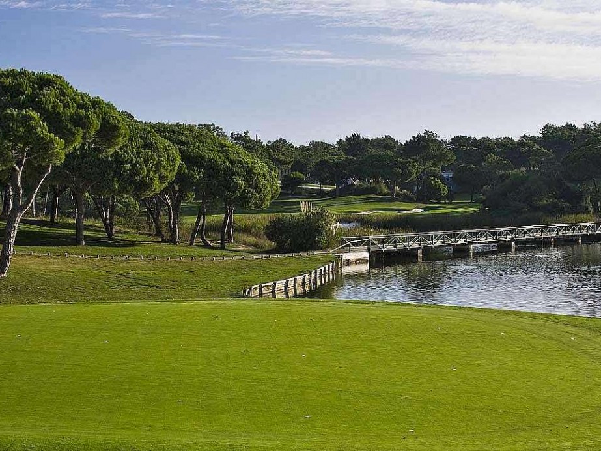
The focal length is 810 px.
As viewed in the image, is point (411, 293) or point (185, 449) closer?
point (185, 449)

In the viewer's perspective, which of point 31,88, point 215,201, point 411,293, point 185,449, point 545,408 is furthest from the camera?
point 215,201

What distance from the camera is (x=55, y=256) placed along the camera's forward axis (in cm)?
4971

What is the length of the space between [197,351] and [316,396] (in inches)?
168

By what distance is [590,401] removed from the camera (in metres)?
15.4

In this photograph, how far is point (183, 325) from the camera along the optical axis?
70.8ft

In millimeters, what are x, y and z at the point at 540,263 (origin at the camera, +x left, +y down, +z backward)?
(-21143, 3357, -71742)

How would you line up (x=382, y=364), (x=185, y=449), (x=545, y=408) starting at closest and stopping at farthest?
(x=185, y=449)
(x=545, y=408)
(x=382, y=364)

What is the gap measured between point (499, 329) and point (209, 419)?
40.8 ft

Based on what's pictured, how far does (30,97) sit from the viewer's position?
1574 inches

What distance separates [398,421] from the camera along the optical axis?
1331 centimetres

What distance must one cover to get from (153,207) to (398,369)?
6463 cm

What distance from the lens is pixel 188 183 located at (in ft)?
219

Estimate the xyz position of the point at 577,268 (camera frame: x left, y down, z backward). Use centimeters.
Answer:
(-2251, 347, -6641)

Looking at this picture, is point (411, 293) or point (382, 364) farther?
point (411, 293)

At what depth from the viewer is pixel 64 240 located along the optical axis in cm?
6178

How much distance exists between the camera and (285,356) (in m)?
17.7

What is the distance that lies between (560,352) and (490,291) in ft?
103

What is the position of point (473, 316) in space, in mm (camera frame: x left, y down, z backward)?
(-5601, 2943, -26308)

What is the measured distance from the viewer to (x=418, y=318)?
24.8 metres

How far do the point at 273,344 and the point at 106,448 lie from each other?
8427mm

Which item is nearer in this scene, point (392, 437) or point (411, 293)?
point (392, 437)

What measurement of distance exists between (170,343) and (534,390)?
819 cm
